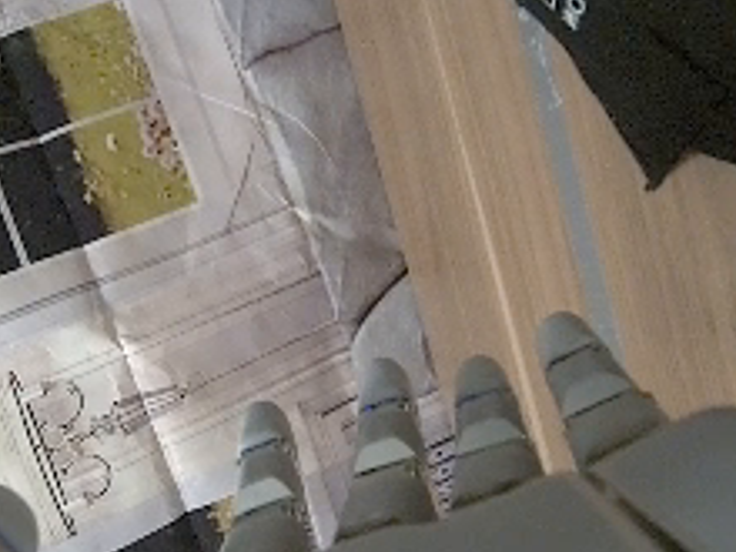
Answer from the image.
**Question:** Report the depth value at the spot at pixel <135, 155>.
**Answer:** Roughly 51.3 centimeters.

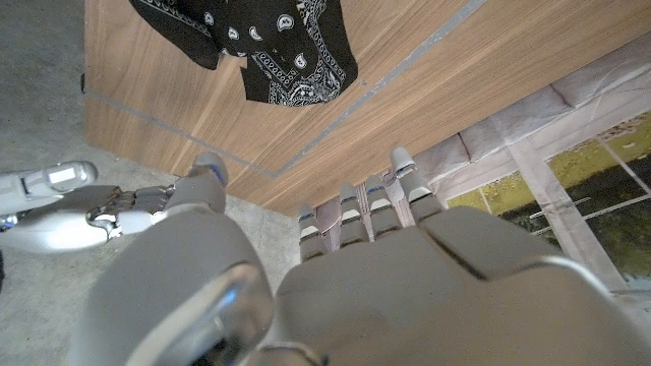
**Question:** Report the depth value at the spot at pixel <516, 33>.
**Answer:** Roughly 39.8 centimeters.

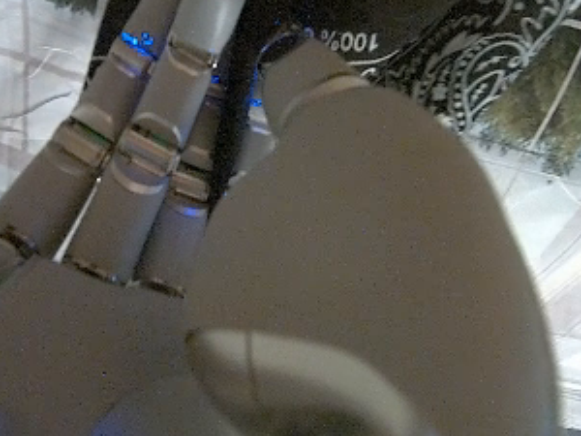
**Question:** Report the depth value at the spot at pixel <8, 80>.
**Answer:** Roughly 45.4 centimeters.

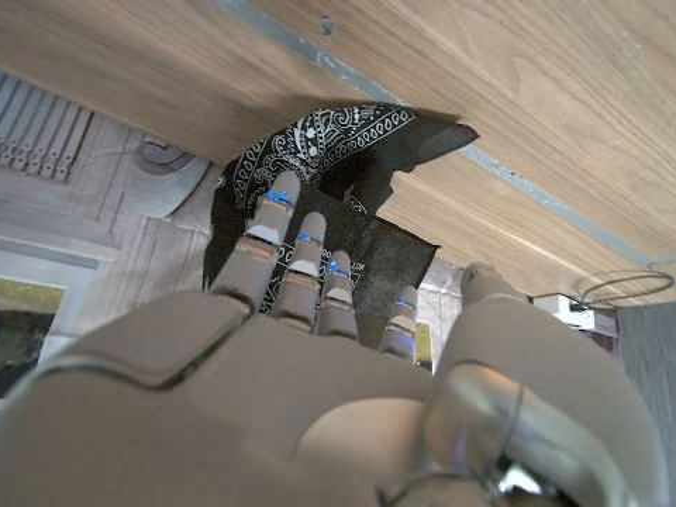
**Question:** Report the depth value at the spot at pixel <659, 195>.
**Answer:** Roughly 30.9 centimeters.

